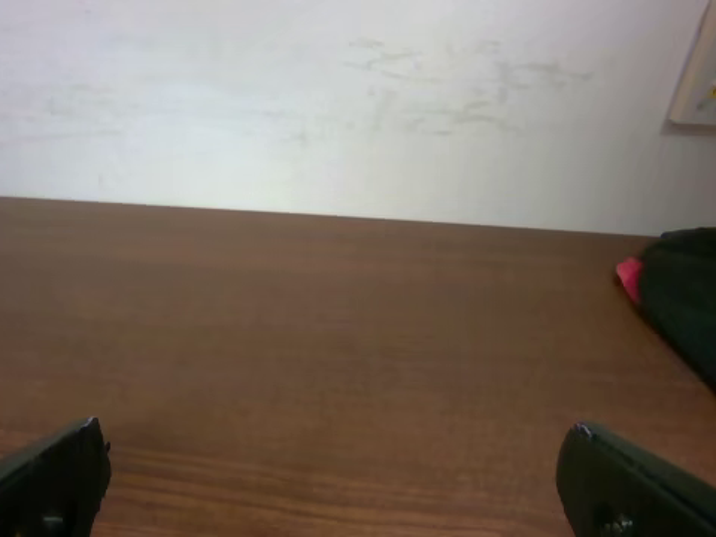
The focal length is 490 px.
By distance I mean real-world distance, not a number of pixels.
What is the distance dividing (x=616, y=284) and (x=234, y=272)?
1.290ft

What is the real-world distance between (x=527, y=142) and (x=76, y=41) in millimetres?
533

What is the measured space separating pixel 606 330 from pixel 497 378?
133 mm

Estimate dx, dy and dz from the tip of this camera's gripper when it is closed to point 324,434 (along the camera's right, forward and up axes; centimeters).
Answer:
(-1.7, 21.9, -7.3)

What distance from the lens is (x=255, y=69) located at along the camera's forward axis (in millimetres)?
542

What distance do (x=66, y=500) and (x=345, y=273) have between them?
16.58 inches

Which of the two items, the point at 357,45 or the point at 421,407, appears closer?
the point at 421,407

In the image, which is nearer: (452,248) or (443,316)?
(443,316)

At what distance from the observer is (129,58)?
1.775 ft

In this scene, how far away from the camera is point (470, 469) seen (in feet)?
0.98

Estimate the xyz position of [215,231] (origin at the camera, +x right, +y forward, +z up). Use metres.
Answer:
(-0.170, 0.568, 0.044)

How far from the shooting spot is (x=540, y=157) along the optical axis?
0.58 m

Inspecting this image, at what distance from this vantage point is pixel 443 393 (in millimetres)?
355

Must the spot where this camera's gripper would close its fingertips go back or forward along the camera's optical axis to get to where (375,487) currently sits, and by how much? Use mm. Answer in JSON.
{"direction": "forward", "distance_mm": 188}

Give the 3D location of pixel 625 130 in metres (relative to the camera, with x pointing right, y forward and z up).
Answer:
(0.304, 0.562, 0.157)

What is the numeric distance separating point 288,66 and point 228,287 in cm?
26.2

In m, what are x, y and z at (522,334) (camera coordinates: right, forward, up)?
(0.142, 0.425, -0.057)

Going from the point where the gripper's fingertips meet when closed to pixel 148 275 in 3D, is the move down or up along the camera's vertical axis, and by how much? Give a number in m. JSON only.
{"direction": "up", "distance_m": 0.028}

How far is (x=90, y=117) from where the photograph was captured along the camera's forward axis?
0.57 metres

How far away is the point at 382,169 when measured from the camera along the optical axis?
595 mm

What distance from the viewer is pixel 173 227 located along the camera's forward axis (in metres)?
0.57

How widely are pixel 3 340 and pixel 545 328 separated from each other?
1.486 feet

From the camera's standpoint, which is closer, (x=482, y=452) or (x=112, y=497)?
(x=112, y=497)

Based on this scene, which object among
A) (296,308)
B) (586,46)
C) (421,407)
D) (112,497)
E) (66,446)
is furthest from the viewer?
(586,46)

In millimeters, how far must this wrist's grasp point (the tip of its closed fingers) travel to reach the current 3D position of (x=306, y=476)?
212

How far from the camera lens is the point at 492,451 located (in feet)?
1.02

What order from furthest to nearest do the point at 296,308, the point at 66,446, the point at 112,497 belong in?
the point at 296,308 > the point at 112,497 > the point at 66,446
